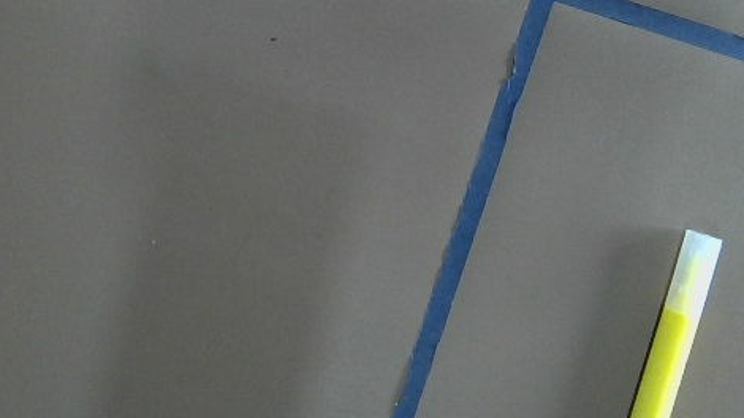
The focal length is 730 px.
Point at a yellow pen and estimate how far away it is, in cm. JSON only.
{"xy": [700, 249], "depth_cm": 32.1}
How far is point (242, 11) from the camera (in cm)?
33.3
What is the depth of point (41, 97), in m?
0.336
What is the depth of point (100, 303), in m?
0.337
